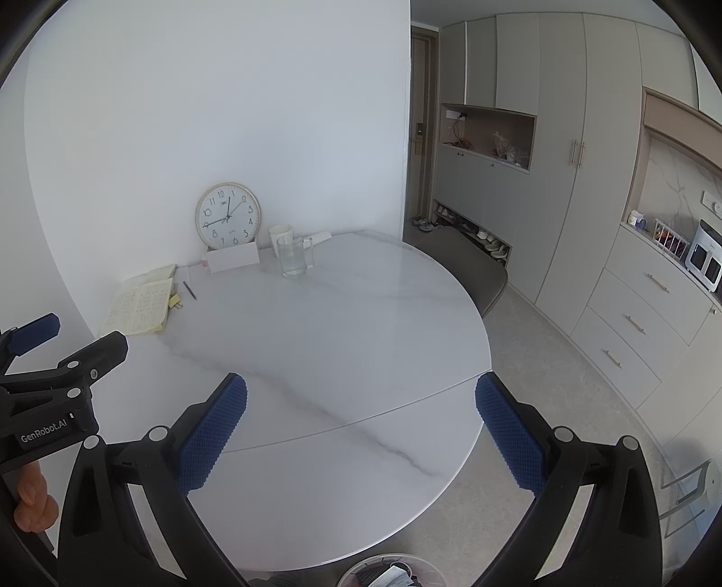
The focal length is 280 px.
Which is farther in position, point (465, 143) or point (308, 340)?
point (465, 143)

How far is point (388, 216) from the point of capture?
46.81 inches

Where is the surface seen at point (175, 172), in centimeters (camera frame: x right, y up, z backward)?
(-65.2, 44.3, -75.0)

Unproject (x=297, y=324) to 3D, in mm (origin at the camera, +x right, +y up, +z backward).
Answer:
(-163, -69, -712)

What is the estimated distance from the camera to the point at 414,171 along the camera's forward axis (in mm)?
2804

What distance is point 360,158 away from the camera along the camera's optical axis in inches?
39.00

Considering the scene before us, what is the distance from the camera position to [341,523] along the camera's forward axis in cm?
33.7

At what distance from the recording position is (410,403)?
526 mm

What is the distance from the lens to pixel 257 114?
75.4cm

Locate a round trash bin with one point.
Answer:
[383,572]

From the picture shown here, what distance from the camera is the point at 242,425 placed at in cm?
47.6

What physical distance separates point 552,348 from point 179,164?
2266 millimetres

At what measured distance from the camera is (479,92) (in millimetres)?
1704

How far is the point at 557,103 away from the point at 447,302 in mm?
1653

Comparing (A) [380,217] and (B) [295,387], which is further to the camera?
(A) [380,217]

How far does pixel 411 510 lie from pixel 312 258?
2.744ft

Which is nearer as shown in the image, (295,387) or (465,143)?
(295,387)

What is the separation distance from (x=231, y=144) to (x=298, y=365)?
76.8cm
